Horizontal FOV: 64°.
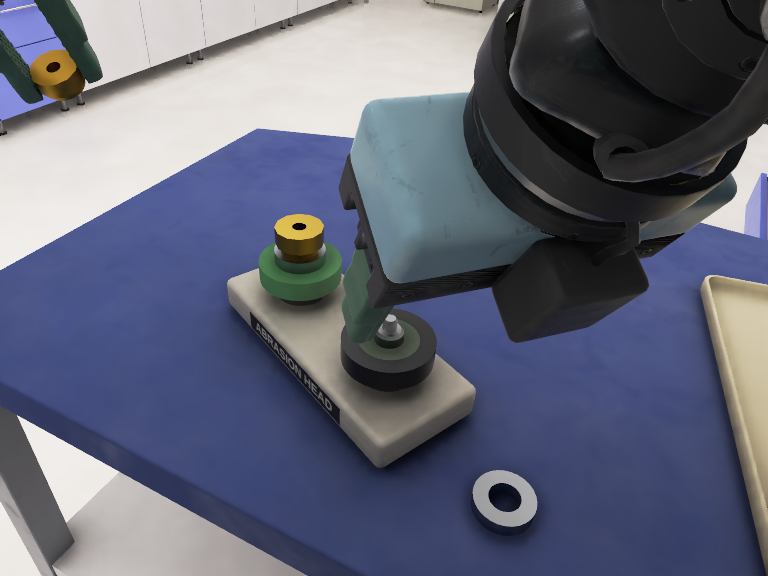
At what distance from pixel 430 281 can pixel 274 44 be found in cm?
408.1

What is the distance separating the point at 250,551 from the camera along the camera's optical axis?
56.7 cm

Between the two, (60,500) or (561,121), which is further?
(60,500)

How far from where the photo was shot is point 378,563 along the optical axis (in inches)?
11.15

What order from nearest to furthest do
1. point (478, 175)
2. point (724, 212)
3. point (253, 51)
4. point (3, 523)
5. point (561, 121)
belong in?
point (561, 121), point (478, 175), point (3, 523), point (724, 212), point (253, 51)

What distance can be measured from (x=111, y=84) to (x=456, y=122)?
3495 mm

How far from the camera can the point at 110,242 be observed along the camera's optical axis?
47.7 centimetres

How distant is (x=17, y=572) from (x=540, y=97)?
139.4cm

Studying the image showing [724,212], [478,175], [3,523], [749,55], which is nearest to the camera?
[749,55]

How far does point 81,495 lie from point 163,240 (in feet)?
3.467

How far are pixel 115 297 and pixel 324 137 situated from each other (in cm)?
30.9

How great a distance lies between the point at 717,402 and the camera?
376 millimetres

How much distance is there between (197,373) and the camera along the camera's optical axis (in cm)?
37.2

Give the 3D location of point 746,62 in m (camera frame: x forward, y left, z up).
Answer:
(0.099, -0.059, 0.036)

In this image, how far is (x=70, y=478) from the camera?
4.375 ft

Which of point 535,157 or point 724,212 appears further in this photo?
point 724,212

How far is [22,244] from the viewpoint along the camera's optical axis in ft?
6.615

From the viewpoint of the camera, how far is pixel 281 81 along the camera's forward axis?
3.369m

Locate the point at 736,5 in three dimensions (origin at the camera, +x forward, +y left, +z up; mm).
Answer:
(92, -53, 42)

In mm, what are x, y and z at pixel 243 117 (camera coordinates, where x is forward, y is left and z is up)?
(2947, 673, 817)

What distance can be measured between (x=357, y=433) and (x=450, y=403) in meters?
0.053

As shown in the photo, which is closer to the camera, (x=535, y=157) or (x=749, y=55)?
(x=749, y=55)

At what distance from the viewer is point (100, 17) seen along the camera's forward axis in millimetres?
2803
